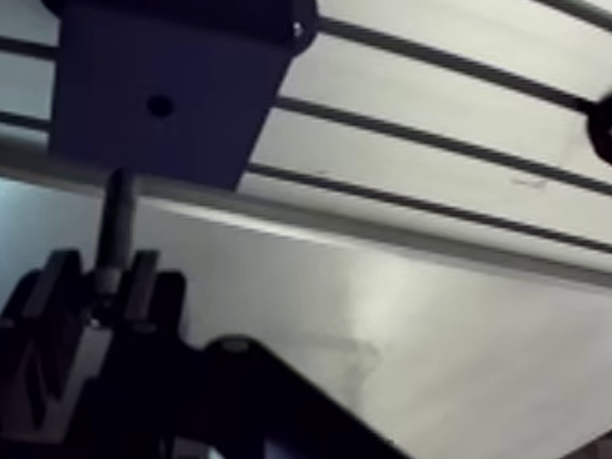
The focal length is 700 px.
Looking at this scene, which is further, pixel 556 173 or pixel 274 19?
pixel 556 173

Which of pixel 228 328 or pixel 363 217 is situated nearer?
pixel 363 217

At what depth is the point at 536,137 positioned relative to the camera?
0.348 m

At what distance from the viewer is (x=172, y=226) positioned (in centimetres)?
38.7

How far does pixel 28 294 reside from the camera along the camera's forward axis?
0.496 ft

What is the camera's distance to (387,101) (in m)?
0.328

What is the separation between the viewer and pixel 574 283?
0.446m

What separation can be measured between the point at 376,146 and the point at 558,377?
1.084 ft

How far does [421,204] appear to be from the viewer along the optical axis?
15.69 inches

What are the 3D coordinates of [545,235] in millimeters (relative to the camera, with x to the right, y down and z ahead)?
(152, 5, 424)

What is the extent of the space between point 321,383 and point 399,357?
74mm

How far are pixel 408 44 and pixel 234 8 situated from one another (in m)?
0.113

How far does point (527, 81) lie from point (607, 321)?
0.811 feet

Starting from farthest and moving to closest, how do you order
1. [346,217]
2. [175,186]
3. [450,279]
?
1. [450,279]
2. [346,217]
3. [175,186]

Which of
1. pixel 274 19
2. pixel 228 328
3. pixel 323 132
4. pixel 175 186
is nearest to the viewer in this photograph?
pixel 274 19

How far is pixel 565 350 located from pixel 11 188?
421 millimetres

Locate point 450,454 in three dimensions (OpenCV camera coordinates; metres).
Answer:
(0.159, 0.242, 0.717)

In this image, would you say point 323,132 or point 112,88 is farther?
point 323,132

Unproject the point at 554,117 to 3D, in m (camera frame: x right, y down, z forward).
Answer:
(0.127, -0.056, 0.336)

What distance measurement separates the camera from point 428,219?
1.325ft

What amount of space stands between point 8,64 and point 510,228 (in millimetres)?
299

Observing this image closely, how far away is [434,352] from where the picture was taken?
0.518 m

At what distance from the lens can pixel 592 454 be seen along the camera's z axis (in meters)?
2.750
